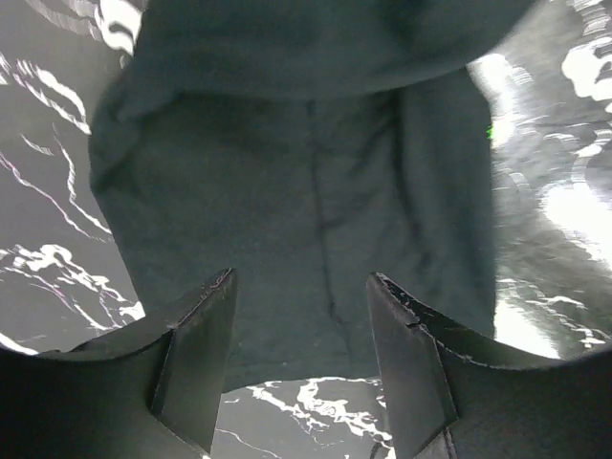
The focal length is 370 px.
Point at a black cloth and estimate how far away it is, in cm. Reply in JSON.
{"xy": [296, 143], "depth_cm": 21.3}
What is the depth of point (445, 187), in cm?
22.8
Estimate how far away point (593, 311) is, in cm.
27.9
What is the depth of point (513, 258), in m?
0.26
